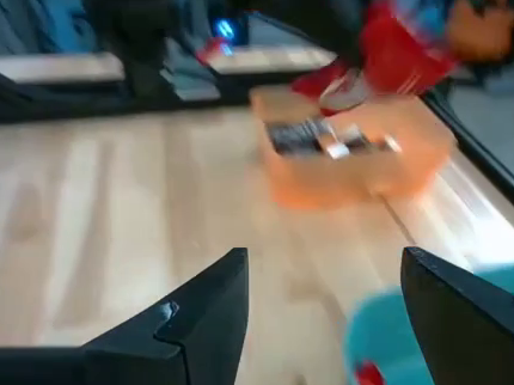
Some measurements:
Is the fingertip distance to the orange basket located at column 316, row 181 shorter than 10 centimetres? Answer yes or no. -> No.
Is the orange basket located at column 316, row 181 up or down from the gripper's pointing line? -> Down.
